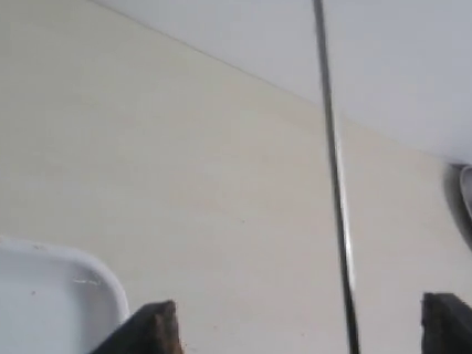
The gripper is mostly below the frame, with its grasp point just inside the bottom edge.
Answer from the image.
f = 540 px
[request] Camera view: the tray near (25, 308) left or right of the gripper? Tell me briefly.
[reply] My answer: left.
[request] By how much should the gripper move forward to bring its tips level with the tray near (25, 308)? Tell me briefly.
[reply] 115 mm ahead.
